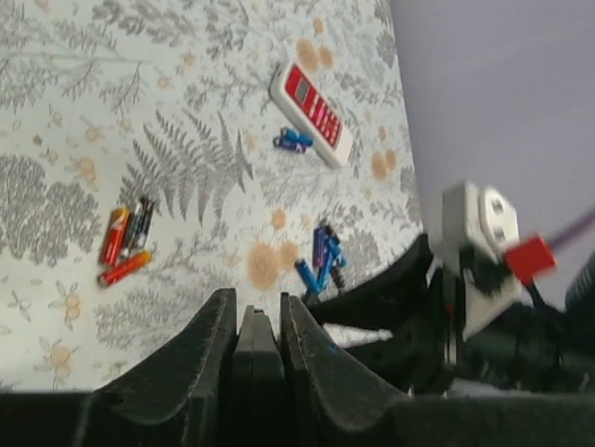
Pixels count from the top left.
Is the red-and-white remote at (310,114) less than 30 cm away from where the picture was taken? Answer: no
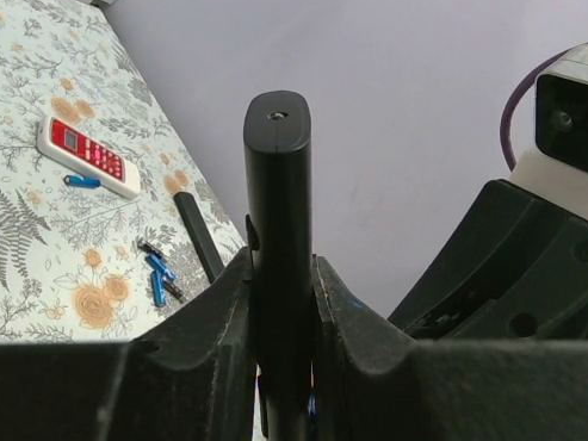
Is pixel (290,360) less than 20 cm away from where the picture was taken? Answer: yes
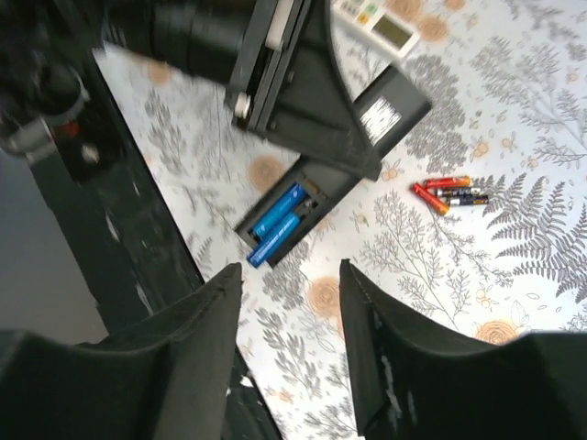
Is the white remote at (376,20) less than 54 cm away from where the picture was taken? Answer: yes
